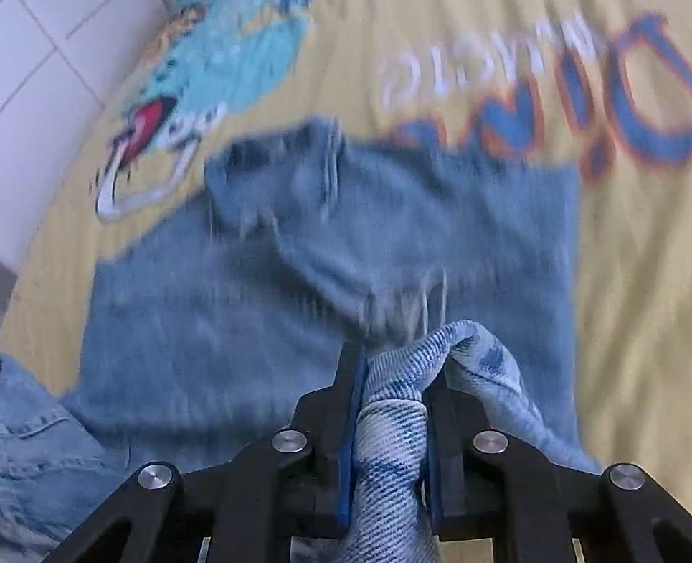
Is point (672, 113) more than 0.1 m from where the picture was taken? yes
